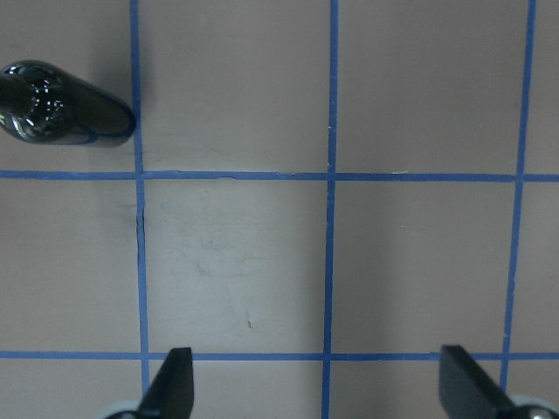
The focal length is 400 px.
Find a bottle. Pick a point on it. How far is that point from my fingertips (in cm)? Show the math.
Where the fingertips would meet: at (313, 355), depth ≈ 16.0 cm
Bottle: at (49, 106), depth ≈ 33.6 cm
Ahead = object depth − fingertip depth = 33.6 − 16.0 = 17.6 cm
Right of the fingertips ≈ -20.7 cm
Down from the fingertips ≈ -14.3 cm
Total distance = √(ahead² + right² + down²) = √(17.6² + (-20.7)² + (-14.3)²) = 30.7 cm
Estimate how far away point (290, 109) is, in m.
0.498
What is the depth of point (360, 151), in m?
0.505
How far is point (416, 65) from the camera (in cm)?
49.5
